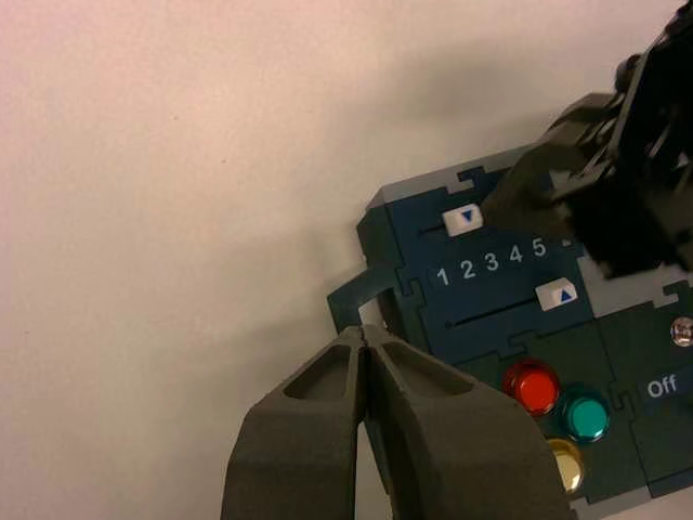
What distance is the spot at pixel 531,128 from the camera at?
Depth: 37.5 cm.
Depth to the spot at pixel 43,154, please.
The depth is 34.2 cm.
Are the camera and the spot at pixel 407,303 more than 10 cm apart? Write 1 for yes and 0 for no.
1
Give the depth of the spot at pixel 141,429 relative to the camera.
The spot at pixel 141,429 sits about 33.5 cm away.
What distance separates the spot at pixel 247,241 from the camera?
35.0 cm.
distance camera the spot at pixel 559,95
It's 37.8 cm away.
